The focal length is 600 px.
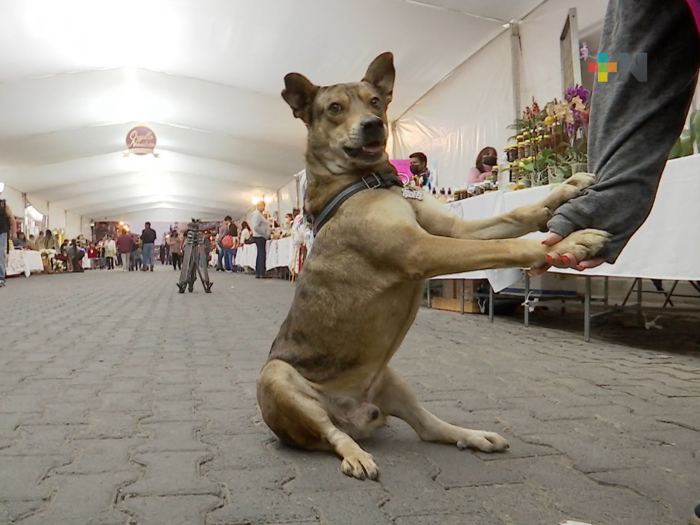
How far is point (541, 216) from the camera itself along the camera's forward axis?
2391mm

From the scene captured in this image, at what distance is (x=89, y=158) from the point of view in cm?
2223

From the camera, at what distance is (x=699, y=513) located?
63.7 inches

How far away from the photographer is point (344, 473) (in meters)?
2.13

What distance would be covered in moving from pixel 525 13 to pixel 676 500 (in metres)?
8.10

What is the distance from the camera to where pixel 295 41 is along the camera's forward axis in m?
10.4

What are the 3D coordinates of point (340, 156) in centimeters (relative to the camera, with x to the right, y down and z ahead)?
(-4, -47, 266)

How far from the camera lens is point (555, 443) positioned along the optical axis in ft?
8.19

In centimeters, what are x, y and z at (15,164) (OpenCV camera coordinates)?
(-1138, -333, 2050)

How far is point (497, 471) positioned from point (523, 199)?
3.73 metres

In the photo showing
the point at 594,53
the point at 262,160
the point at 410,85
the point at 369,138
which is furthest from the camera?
the point at 262,160

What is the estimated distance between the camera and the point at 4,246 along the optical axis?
14125 mm

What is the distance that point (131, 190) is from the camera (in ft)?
104

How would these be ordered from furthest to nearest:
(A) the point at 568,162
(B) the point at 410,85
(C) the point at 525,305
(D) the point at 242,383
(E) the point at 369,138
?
(B) the point at 410,85 → (C) the point at 525,305 → (A) the point at 568,162 → (D) the point at 242,383 → (E) the point at 369,138

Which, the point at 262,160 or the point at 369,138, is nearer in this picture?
the point at 369,138

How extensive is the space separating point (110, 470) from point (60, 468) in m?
0.19

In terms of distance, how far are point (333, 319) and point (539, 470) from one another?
0.93 metres

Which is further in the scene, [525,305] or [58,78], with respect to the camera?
[58,78]

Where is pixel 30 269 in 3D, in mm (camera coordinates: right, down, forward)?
(-11325, 260, 21344)

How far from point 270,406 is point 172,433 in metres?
0.67

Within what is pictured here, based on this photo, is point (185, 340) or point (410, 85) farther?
point (410, 85)

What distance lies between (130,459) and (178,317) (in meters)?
5.31

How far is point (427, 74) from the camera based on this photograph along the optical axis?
11.0m
